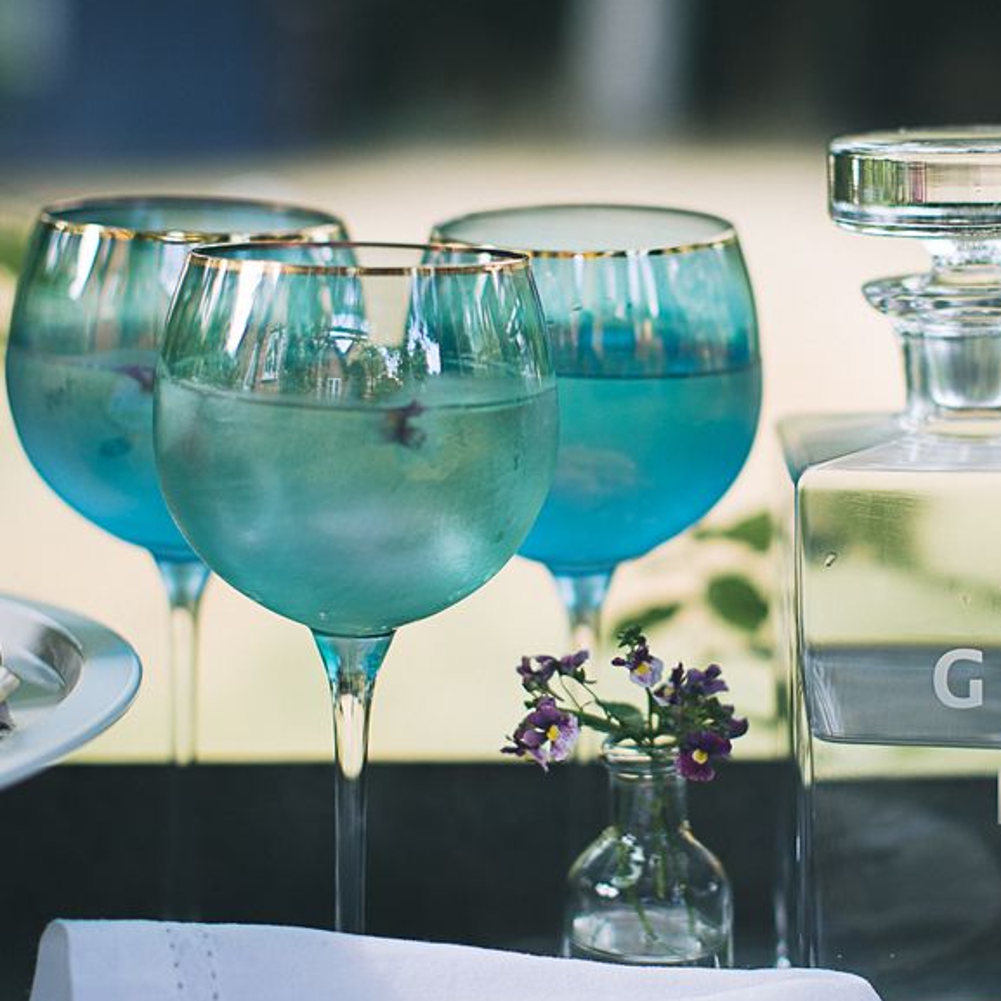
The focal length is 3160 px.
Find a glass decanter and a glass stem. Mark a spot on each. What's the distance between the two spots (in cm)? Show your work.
Glass decanter: pixel (989, 642), depth ≈ 83.1 cm
Glass stem: pixel (349, 764), depth ≈ 81.1 cm
Offset across the image ≈ 16.9 cm
Depth offset = 83.1 − 81.1 = 2.0 cm
Straight-line distance = √(offset across the image² + depth offset²) = √(16.9² + 2.0²) = 17.0 cm
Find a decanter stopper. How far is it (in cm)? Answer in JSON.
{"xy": [970, 181], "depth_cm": 81.8}
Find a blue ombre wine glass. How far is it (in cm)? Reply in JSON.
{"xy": [354, 446], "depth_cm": 75.5}
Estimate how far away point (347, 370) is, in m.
0.760
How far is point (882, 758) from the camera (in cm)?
84.3
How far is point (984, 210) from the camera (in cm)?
82.0
